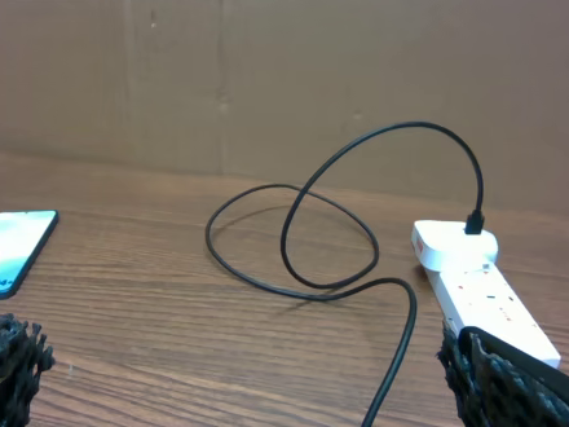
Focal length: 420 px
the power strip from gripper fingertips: 0.33 m
